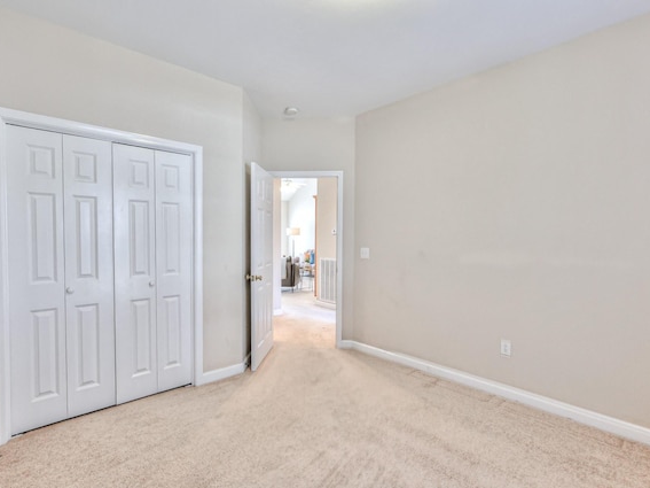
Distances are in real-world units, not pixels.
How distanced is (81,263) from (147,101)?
1330 millimetres

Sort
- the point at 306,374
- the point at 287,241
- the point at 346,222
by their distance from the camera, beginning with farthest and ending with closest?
the point at 287,241 > the point at 346,222 > the point at 306,374

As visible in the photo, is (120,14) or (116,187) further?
(116,187)

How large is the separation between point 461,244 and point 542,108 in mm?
1206

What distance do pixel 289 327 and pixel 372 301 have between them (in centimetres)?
158

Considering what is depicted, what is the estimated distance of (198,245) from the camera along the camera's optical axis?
9.44ft

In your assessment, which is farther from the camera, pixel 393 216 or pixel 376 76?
pixel 393 216

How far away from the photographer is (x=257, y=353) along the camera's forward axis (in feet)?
10.5

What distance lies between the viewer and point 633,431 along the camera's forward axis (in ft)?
7.03

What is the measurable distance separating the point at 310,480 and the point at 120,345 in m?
1.74

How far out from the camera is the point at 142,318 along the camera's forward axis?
2637mm

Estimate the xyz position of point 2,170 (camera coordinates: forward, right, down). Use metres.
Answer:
(2.02, -1.98, -0.45)

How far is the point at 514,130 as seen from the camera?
2.68m

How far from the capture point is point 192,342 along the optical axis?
288 centimetres

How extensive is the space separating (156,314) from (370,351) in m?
2.25

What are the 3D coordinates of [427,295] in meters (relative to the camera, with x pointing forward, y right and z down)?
(3.28, 1.00, 0.51)

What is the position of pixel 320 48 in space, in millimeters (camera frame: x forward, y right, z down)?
(2481, -36, -1456)

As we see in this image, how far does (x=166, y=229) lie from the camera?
9.02 ft

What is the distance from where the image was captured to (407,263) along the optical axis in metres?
3.44

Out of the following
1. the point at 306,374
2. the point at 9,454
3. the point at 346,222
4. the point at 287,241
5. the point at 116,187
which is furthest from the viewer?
the point at 287,241

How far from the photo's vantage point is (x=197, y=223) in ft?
9.43

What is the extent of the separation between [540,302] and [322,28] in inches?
100

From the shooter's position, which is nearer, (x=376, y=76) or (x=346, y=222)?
(x=376, y=76)
